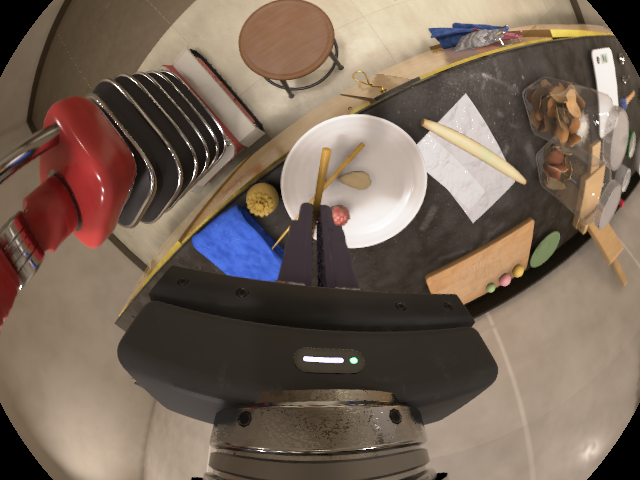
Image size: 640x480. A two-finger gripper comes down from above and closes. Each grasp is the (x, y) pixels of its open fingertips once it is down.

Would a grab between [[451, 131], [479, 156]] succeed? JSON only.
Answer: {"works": false, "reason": "too_narrow"}

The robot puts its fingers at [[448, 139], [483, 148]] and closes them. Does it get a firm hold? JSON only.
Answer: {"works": false, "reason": "too_narrow"}

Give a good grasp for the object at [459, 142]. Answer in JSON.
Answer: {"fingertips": [[477, 165], [488, 141]]}

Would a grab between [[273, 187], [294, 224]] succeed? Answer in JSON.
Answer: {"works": false, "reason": "finger_hits_object"}

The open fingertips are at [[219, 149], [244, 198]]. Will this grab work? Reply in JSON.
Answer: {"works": false, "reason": "finger_hits_object"}

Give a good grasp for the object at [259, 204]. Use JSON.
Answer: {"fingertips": [[250, 171], [273, 217]]}

